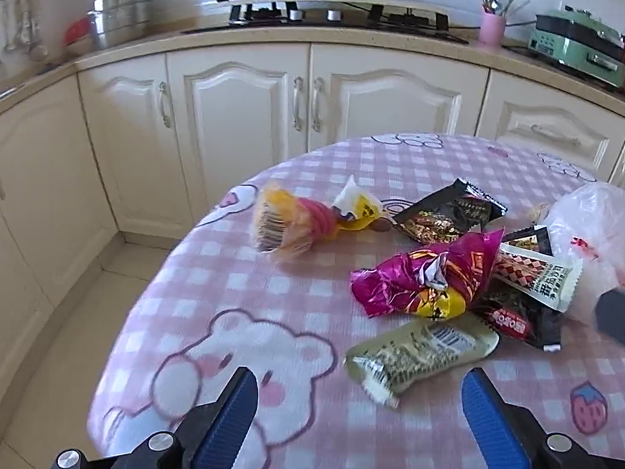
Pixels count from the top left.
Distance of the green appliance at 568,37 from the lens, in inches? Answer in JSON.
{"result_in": 24.9}
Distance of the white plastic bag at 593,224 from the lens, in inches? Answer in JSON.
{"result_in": 7.5}
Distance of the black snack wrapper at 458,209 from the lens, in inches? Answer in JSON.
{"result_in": 9.7}
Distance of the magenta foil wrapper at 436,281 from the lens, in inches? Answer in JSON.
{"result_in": 6.4}
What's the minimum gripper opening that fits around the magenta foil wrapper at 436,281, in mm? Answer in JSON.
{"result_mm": 37}
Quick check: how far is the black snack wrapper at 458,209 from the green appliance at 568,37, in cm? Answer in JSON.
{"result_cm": 85.9}
